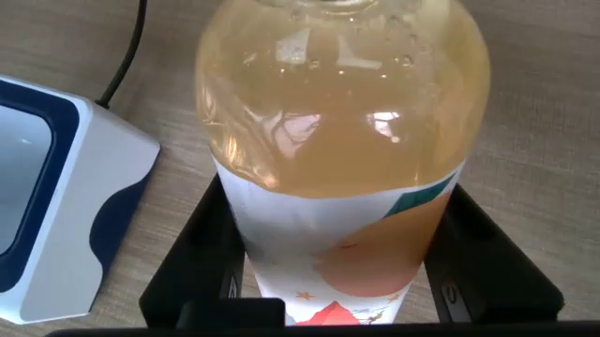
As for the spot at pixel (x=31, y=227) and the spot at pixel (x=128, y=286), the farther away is the spot at pixel (x=128, y=286).
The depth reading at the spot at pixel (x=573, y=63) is 21 cm.
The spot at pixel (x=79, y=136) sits 13 cm from the camera.
